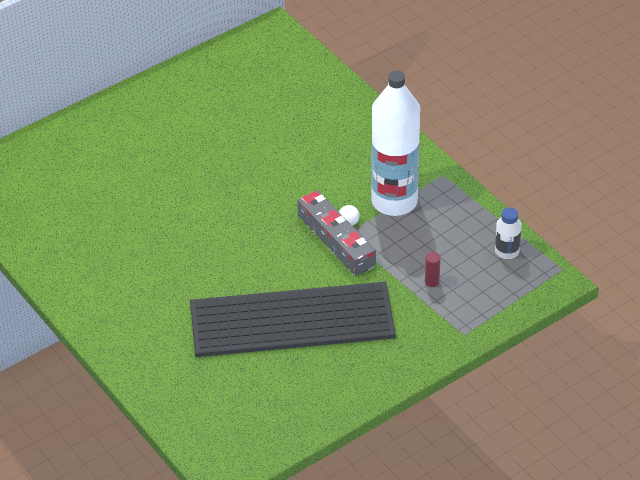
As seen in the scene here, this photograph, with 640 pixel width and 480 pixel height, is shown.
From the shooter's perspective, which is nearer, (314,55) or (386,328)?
(386,328)

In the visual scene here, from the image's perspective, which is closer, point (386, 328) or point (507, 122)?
point (386, 328)

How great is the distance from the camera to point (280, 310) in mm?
3711

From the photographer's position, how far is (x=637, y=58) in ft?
16.96

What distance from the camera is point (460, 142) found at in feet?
16.29

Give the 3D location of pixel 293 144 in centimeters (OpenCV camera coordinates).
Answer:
(-5.2, -18.7, 403.3)

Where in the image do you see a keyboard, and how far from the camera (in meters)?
[291, 319], 3.691 meters

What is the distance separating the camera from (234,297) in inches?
147.01

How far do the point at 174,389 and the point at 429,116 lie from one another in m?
1.62

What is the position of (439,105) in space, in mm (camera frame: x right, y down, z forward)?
(293, -330, 5059)

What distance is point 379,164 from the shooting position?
3.81 metres

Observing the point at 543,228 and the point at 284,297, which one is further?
the point at 543,228

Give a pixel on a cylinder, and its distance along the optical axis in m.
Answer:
(432,269), 3.729 m

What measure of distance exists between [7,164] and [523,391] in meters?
1.22

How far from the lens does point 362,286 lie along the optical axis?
3.75 metres

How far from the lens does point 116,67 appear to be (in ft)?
13.58

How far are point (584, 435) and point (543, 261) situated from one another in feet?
2.18

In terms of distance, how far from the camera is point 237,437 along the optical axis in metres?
3.53

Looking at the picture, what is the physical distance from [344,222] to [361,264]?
0.10 meters
